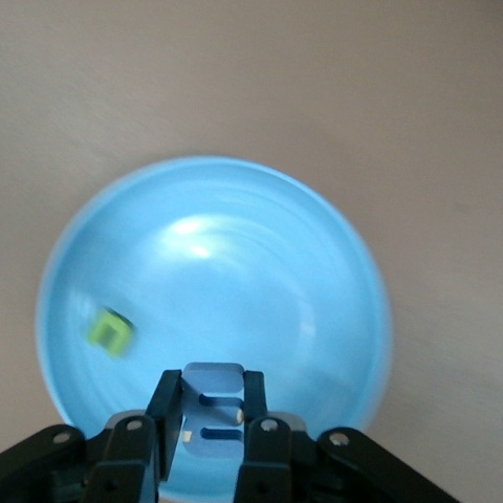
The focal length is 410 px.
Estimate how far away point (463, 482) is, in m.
0.254
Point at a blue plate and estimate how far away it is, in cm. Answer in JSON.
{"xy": [225, 262], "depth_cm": 24.9}
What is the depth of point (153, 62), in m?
0.251
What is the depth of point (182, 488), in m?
0.238
